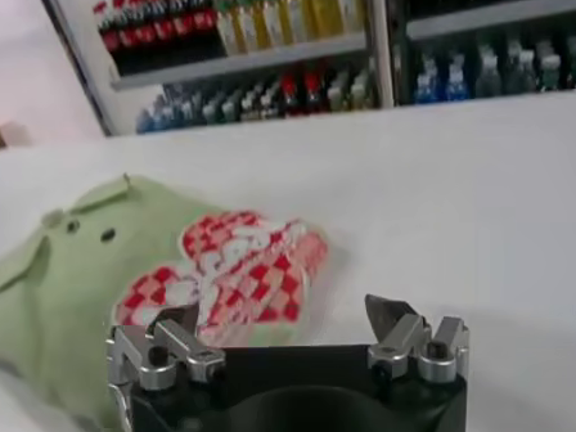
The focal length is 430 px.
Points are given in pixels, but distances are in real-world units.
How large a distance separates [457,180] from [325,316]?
178mm

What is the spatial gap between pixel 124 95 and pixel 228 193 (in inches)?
76.29

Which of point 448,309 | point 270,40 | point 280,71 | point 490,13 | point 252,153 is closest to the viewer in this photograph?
point 448,309

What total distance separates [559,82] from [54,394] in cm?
126.6

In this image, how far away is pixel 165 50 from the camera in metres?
1.354

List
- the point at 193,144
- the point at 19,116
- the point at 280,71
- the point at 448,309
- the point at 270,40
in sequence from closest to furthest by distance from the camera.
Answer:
the point at 448,309 < the point at 193,144 < the point at 270,40 < the point at 280,71 < the point at 19,116

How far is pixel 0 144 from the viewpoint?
8.521ft

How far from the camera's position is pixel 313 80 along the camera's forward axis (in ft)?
4.207

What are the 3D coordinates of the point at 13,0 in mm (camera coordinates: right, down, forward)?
(-1346, -1054, 2026)

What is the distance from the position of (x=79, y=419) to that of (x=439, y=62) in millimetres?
1314

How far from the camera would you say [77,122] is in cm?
237.5

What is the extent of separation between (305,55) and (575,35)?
0.713 meters

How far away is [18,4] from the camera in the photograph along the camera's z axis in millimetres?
2033

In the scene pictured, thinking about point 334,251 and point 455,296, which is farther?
point 334,251

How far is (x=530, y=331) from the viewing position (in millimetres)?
242

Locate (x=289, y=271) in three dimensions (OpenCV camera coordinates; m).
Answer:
(0.001, 0.038, 0.288)

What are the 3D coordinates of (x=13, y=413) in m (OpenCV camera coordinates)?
(-0.184, 0.132, 0.276)

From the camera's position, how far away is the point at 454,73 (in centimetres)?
116.1

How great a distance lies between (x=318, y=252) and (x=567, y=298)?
0.155 m

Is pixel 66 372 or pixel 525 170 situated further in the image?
pixel 525 170

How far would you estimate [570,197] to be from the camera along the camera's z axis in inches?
12.72

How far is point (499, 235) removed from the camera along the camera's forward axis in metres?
0.308

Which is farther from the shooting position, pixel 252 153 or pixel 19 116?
pixel 19 116
